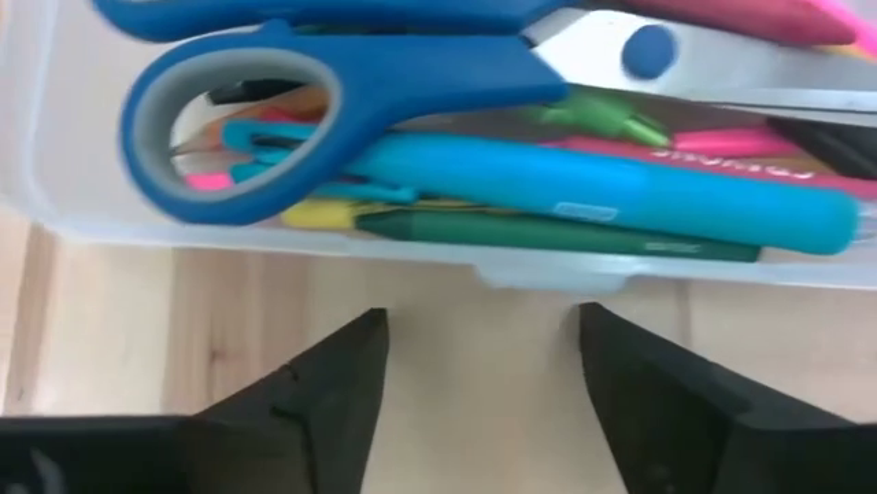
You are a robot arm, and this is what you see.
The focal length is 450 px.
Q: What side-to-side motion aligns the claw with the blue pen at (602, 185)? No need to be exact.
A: right: 15 mm
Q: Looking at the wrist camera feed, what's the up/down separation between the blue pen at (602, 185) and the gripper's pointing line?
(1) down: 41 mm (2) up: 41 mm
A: 2
